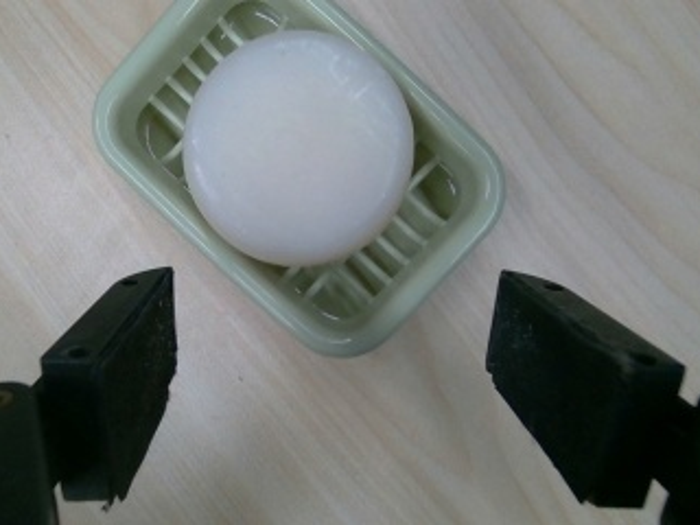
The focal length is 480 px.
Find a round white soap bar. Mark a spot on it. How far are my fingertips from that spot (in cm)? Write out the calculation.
Where the fingertips would meet: at (323, 289), depth ≈ 11.2 cm
Round white soap bar: at (298, 141), depth ≈ 12.7 cm
Forward = object depth − fingertip depth = 12.7 − 11.2 = 1.5 cm
Right of the fingertips ≈ -0.5 cm
Down from the fingertips ≈ -3.9 cm
Total distance = √(forward² + right² + down²) = √(1.5² + (-0.5)² + (-3.9)²) = 4.2 cm
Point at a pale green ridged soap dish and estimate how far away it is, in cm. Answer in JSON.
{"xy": [458, 215], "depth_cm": 15.1}
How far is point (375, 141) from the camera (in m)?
0.126
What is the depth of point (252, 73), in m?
0.127
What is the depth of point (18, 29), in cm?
18.4
